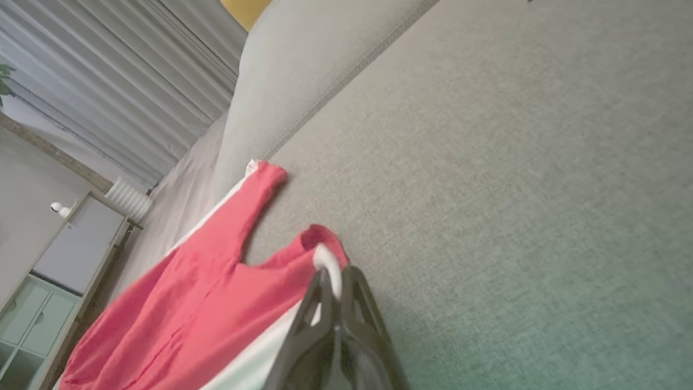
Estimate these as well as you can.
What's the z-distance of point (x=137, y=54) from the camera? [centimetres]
approx. 340 centimetres
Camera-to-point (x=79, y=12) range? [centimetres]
approx. 318 centimetres
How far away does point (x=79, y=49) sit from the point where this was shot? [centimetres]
approx. 329 centimetres
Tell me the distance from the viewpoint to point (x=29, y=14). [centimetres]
approx. 311 centimetres
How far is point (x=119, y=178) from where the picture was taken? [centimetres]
approx. 321 centimetres
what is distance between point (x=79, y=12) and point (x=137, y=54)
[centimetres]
approx. 53 centimetres
